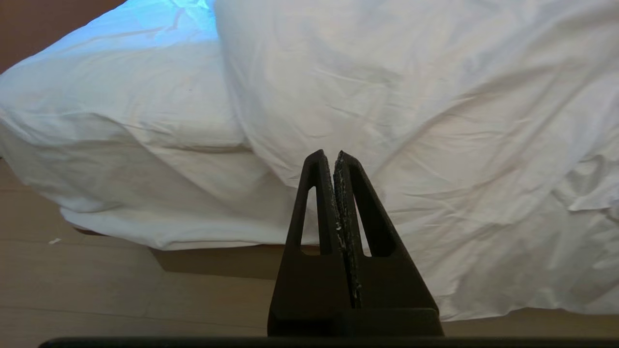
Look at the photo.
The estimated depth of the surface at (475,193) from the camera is 360 mm.
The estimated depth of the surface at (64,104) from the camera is 500 mm.
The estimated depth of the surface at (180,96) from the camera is 486 mm.
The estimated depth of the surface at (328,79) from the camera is 396 mm.
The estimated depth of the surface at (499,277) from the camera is 463 mm.
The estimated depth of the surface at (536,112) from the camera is 352 mm.
